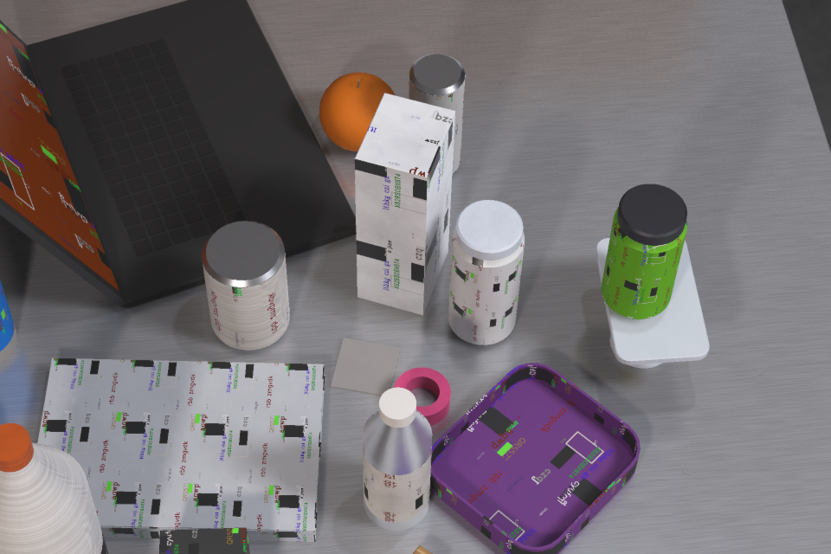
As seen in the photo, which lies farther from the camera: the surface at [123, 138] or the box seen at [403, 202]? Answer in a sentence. The surface at [123, 138] is further away.
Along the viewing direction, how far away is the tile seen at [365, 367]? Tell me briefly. 1.57 m.
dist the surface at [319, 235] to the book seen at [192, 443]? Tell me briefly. 0.26 m or so.
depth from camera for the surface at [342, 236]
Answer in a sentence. It's 1.66 m away.
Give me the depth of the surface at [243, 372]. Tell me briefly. Close to 1.55 m.
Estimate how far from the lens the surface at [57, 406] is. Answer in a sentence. It's roughly 1.52 m from the lens.
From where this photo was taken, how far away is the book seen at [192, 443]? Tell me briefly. Looks like 1.50 m.
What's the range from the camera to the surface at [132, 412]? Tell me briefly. 1.52 m.
